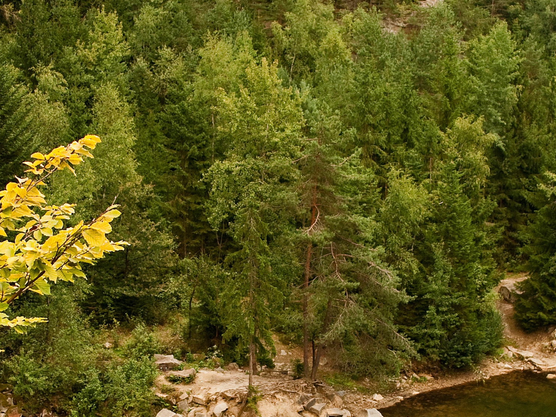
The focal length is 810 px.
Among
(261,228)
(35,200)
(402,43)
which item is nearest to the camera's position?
(35,200)

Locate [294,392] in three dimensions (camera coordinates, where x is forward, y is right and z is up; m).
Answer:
(28.16, 0.58, -6.45)

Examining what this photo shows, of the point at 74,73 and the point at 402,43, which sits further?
the point at 402,43

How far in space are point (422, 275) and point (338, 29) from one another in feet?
103

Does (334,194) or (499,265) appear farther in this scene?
(499,265)

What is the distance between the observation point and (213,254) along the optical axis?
121ft

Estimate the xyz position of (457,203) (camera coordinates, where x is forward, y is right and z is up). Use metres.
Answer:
(31.49, 7.05, 0.21)

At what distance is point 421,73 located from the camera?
4995 cm

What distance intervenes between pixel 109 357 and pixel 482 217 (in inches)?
693

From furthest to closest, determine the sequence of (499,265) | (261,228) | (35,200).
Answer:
(499,265), (261,228), (35,200)

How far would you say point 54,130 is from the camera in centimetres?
3624

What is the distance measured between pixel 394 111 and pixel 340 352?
48.3 feet

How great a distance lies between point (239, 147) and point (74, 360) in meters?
12.3

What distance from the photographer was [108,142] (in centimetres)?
3365

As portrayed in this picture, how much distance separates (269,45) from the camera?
57.2 meters

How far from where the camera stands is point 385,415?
28626mm

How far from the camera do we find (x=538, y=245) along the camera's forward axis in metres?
36.9

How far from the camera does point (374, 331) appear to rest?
28262 mm

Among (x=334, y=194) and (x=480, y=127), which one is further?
(x=480, y=127)

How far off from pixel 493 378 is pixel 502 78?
2487 cm

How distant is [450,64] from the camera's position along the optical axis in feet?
157

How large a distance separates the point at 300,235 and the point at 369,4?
4763 cm

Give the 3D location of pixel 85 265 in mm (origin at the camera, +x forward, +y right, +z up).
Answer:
(30749, -7279, -2156)
